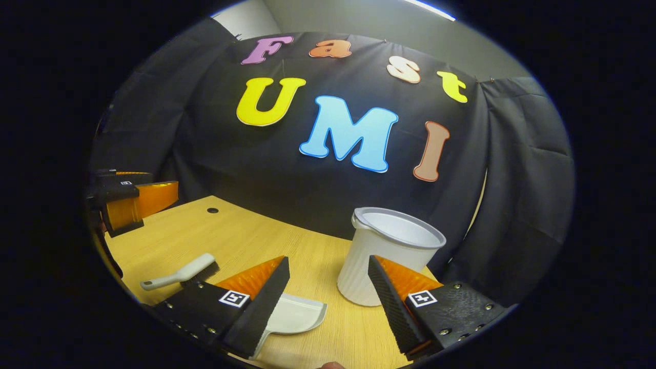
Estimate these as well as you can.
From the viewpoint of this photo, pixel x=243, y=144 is 25.4 inches away.
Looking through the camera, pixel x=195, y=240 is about 13.6 inches away.
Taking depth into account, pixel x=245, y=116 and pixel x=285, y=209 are 20.7 inches apart.
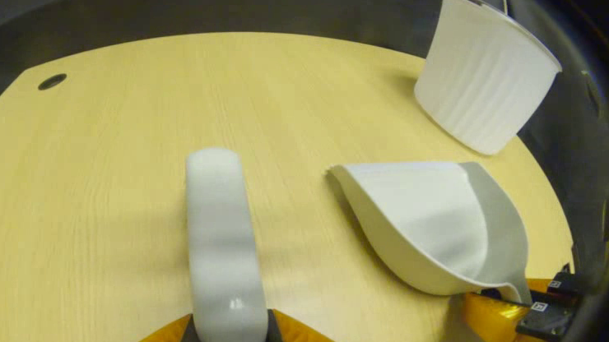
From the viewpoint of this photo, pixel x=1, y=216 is 5.3 inches away.
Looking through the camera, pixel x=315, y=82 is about 16.1 inches away.
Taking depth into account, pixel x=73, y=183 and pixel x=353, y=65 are 20.6 inches apart.
